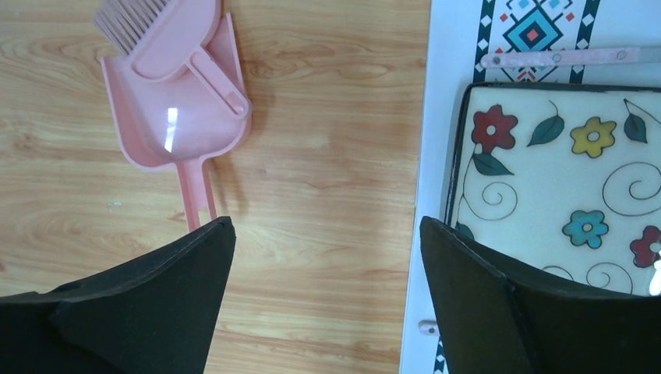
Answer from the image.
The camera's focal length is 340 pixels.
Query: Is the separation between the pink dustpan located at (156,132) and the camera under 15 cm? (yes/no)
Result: No
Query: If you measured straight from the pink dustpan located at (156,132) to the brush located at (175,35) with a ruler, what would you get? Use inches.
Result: Around 3.9 in
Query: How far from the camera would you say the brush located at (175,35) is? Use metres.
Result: Around 0.315 m
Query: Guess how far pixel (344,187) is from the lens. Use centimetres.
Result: Around 33.0 cm
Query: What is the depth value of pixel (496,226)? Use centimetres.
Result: Around 30.1 cm
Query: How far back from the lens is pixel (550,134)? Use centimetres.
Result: Around 27.9 cm
